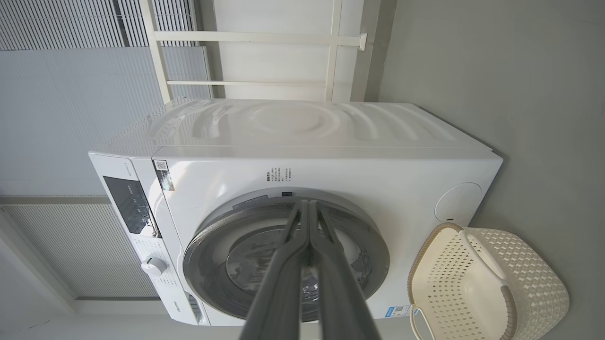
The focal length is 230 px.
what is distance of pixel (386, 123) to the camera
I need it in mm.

567 millimeters

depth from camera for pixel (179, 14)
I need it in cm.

95.9 centimeters

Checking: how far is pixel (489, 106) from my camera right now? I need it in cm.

48.8 centimeters

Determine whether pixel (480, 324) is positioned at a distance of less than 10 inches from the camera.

No

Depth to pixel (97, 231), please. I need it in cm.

148.6 centimeters

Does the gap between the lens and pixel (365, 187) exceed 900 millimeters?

No

